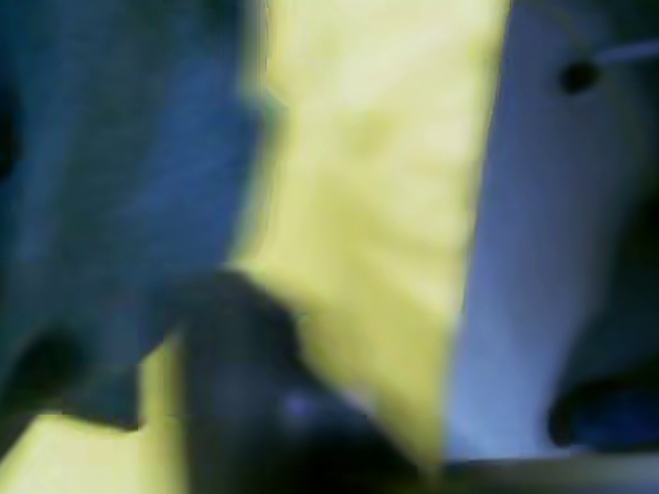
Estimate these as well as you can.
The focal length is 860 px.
Prompt: Work out how far point [437, 402] is from the camera's viewpoint.
Response: 1.1 ft

Prompt: What's the camera's distance to point [323, 202]?
Response: 1.0 ft

Prompt: Using depth, how far is point [267, 175] from point [515, 165]?
Response: 6.2 ft

Prompt: Which one is closer to the lens, point [267, 175] or point [615, 285], in this image?
Response: point [267, 175]

Prompt: Point [515, 165] nearer to the lens than point [604, 24]? (yes/no)
Response: yes

Prompt: camera to point [550, 2] distance pls
Response: 7.6 ft

Prompt: How far do you reckon point [323, 202] is from point [604, 24]?
Response: 7.6 ft

